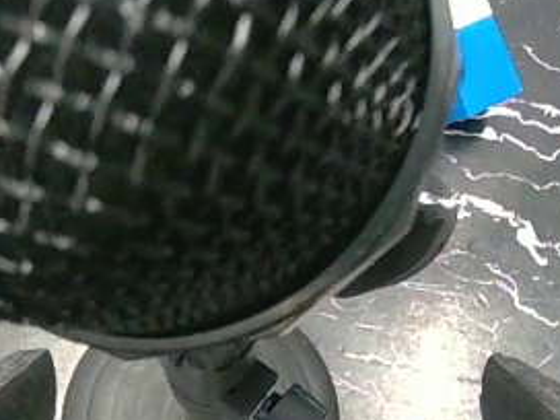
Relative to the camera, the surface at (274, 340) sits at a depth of 35 cm.
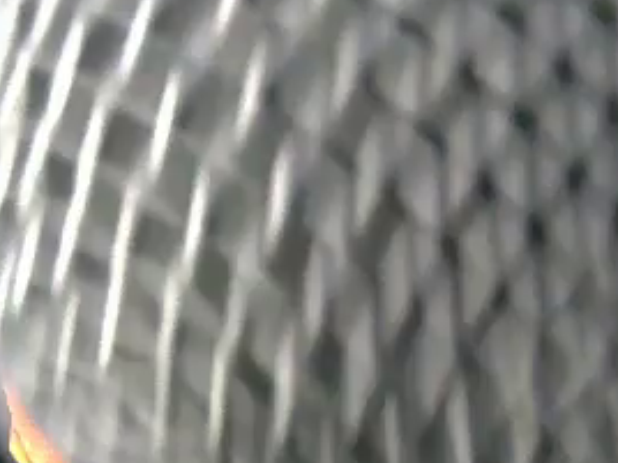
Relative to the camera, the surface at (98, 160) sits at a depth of 7 cm.
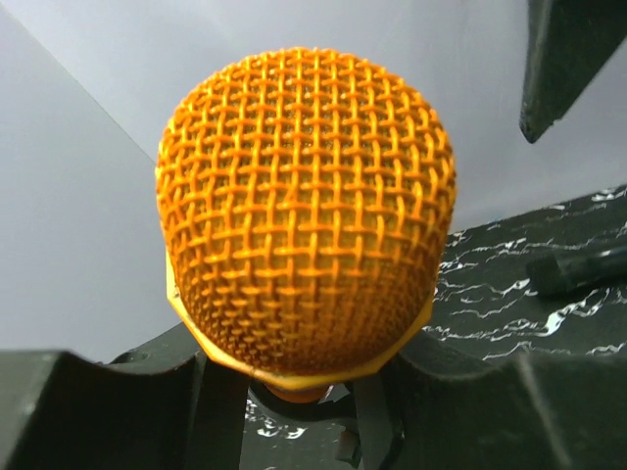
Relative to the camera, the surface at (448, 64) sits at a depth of 46 cm.
